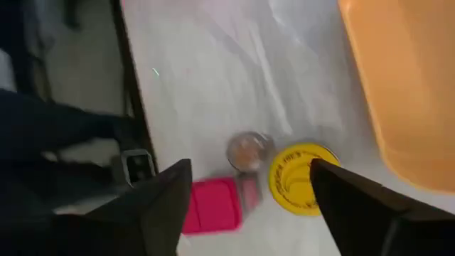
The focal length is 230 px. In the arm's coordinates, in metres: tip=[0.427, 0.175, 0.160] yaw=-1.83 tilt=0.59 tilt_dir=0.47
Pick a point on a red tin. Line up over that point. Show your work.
Red tin: at (212, 205)
Spot straight below the gripper: (278, 160)
Gap right in the picture ≈ -0.064 m
Gap up in the picture ≈ -0.042 m
Picture right, in the arm's axes = (cos(yaw), sin(yaw)) = (cos(-1.83), sin(-1.83)) = (-0.256, -0.967)
Picture up, in the arm's axes = (-sin(yaw), cos(yaw)) = (0.967, -0.256)
Move = gap right × picture right + gap up × picture up = -0.064 × (-0.256, -0.967) + (-0.042) × (0.967, -0.256) = (-0.024, 0.073) m
Target = tip + move = (0.427, 0.175) + (-0.024, 0.073) = (0.403, 0.248) m
Distance to move = √((-0.024)² + 0.073²) = 0.077 m
Lined up before the move (within 0.02 m)? 0.077 ≥ 0.02, so no
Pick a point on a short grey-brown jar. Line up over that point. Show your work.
Short grey-brown jar: at (247, 151)
Spot straight below the gripper: (278, 160)
Gap right in the picture ≈ -0.040 m
Gap up in the picture ≈ 0.005 m
Picture right, in the arm's axes = (cos(yaw), sin(yaw)) = (cos(-1.83), sin(-1.83)) = (-0.256, -0.967)
Picture up, in the arm's axes = (-sin(yaw), cos(yaw)) = (0.967, -0.256)
Move = gap right × picture right + gap up × picture up = -0.040 × (-0.256, -0.967) + 0.005 × (0.967, -0.256) = (0.015, 0.037) m
Target = tip + move = (0.427, 0.175) + (0.015, 0.037) = (0.442, 0.212) m
Distance to move = √(0.015² + 0.037²) = 0.040 m
Lined up before the move (within 0.02 m)? 0.040 ≥ 0.02, so no
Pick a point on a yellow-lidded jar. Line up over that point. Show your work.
Yellow-lidded jar: at (297, 178)
Spot straight below the gripper: (278, 160)
Gap right in the picture ≈ 0.012 m
Gap up in the picture ≈ -0.011 m
Picture right, in the arm's axes = (cos(yaw), sin(yaw)) = (cos(-1.83), sin(-1.83)) = (-0.256, -0.967)
Picture up, in the arm's axes = (-sin(yaw), cos(yaw)) = (0.967, -0.256)
Move = gap right × picture right + gap up × picture up = 0.012 × (-0.256, -0.967) + (-0.011) × (0.967, -0.256) = (-0.014, -0.009) m
Target = tip + move = (0.427, 0.175) + (-0.014, -0.009) = (0.413, 0.166) m
Distance to move = √((-0.014)² + (-0.009)²) = 0.017 m
Lined up before the move (within 0.02 m)? 0.017 < 0.02, so yes
